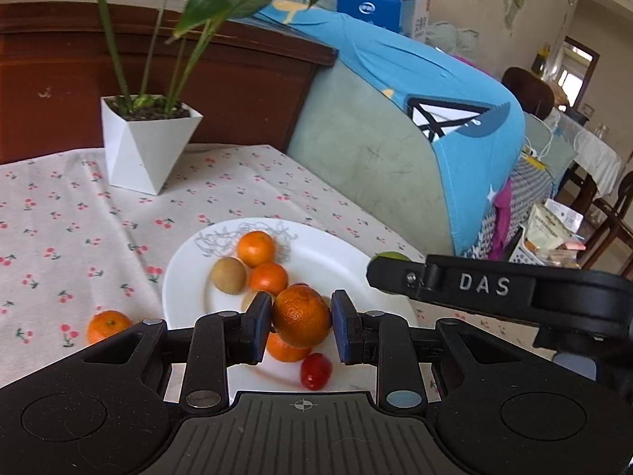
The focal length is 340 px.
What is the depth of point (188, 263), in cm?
24.9
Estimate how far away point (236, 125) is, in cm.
46.6
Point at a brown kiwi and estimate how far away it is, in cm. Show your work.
Pixel: (228, 275)
Edge pixels: (212, 266), (246, 283)
Size in the image = sqrt((246 - 212)^2 + (283 - 266)^2) = 38 px
Physical size: about 2.8 cm
Depth = focal length * physical size / size in the image = 340 * 2.8 / 38 = 25.1 cm
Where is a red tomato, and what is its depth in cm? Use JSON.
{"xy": [316, 370], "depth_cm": 19.5}
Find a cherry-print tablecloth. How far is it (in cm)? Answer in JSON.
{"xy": [29, 230], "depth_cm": 21.9}
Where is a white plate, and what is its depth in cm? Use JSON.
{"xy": [336, 253], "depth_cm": 32.5}
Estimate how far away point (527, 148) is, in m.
1.457
